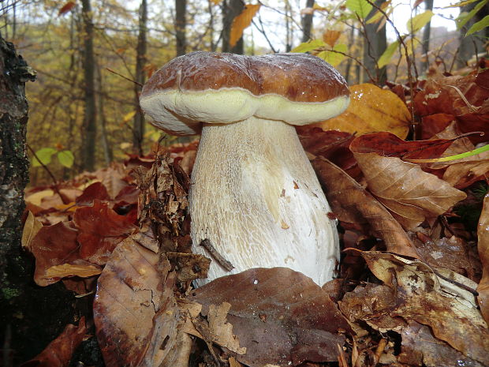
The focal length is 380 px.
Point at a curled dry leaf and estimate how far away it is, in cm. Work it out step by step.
Location: (434, 302)
Opposite edges: (365, 252), (488, 345)
Size in the image = sqrt((488 - 365)**2 + (345 - 252)**2) = 154 px
Actual size ~ 6.9 cm
Distance = focal length * actual size / size in the image = 380 * 6.9 / 154 = 17.0 cm
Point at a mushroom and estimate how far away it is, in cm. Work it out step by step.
Location: (253, 155)
Opposite edges: (222, 54), (318, 283)
Size in the image = sqrt((318 - 222)**2 + (283 - 54)**2) = 248 px
Actual size ~ 13.7 cm
Distance = focal length * actual size / size in the image = 380 * 13.7 / 248 = 21.0 cm
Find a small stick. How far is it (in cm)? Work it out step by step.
Location: (216, 255)
Opposite edges: (202, 240), (231, 269)
Size in the image = sqrt((231 - 202)**2 + (269 - 240)**2) = 41 px
Actual size ~ 2.3 cm
Distance = focal length * actual size / size in the image = 380 * 2.3 / 41 = 21.3 cm
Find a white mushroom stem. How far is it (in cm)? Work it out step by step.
Location: (261, 200)
Opposite edges: (207, 125), (319, 284)
Size in the image = sqrt((319 - 207)**2 + (284 - 125)**2) = 194 px
Actual size ~ 11.0 cm
Distance = focal length * actual size / size in the image = 380 * 11.0 / 194 = 21.5 cm
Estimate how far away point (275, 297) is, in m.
0.189
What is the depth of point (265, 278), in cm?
19.4
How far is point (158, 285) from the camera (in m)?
0.190
